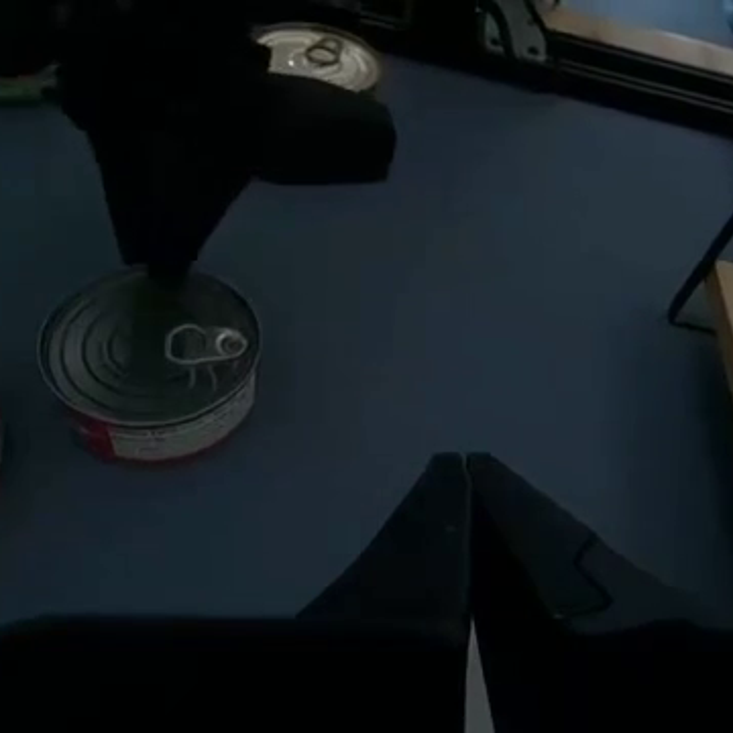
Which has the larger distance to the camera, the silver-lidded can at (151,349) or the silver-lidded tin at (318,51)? The silver-lidded tin.
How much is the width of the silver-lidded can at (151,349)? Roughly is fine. Approximately 3 inches.
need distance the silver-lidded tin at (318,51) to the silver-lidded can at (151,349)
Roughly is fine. Approximately 9 inches.
